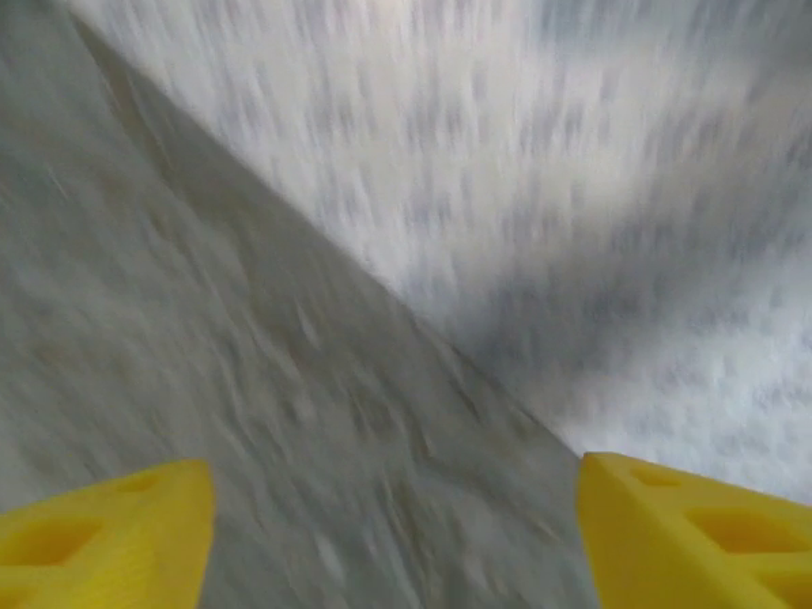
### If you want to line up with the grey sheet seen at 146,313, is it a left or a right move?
left

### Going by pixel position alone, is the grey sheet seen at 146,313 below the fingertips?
no

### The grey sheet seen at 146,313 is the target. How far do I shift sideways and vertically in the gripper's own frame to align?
left 0.167 m, down 0.104 m

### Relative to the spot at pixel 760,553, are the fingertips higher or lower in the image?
higher

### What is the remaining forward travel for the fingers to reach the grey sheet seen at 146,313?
0.250 m

